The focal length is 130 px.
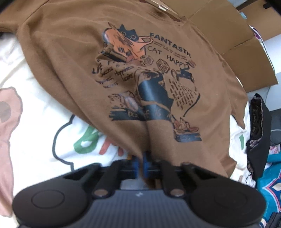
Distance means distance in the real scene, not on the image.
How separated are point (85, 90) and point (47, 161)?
88 millimetres

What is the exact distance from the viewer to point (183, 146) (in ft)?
0.509

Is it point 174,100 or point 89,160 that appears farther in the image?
point 174,100

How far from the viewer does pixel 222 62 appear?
0.352 meters

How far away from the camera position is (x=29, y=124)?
10.5 centimetres

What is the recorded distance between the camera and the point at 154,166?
98mm

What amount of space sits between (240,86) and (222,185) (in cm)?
50.4

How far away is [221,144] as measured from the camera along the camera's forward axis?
0.238 m

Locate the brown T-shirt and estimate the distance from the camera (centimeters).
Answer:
[73, 57], 13.6 centimeters

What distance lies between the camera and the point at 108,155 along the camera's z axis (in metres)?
0.142

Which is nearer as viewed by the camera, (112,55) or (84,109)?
(84,109)

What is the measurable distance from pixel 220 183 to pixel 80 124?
14.3 cm

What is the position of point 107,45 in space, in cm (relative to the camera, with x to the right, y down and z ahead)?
(-4.5, -10.4, 15.2)

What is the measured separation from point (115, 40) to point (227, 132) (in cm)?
30.8

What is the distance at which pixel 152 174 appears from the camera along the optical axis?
0.094m

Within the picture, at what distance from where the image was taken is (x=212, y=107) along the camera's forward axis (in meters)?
0.246

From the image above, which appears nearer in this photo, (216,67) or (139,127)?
(139,127)

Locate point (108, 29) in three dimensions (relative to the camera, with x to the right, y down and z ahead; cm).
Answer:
(-4.9, -14.2, 15.8)
